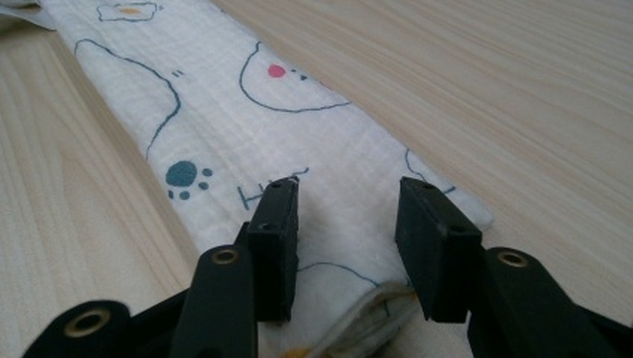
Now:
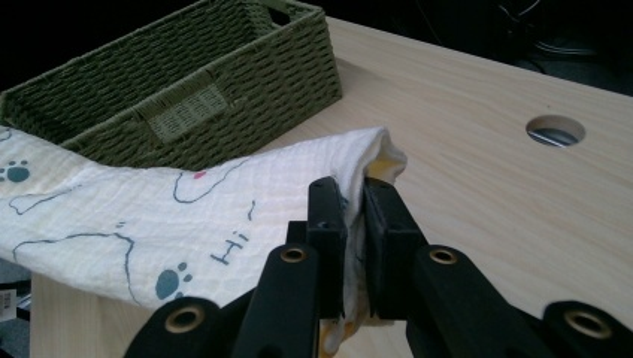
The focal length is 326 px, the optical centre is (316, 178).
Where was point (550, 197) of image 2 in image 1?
out of view
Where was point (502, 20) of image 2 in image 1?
out of view
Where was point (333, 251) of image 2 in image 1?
on the gripper
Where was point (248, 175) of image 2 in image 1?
moved
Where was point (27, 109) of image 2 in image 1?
out of view
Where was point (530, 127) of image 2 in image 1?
out of view
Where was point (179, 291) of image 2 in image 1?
moved
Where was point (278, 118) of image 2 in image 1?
out of view
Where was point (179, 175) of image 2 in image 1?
moved
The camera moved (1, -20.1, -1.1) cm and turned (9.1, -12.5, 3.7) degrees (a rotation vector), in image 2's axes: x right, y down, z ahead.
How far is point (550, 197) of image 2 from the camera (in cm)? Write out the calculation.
Same point in image 1: out of view, so can't triangulate
Depth by eye: about 27.5 cm
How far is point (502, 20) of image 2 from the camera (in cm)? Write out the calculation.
Same point in image 1: out of view, so can't triangulate
Depth by eye: about 124.9 cm
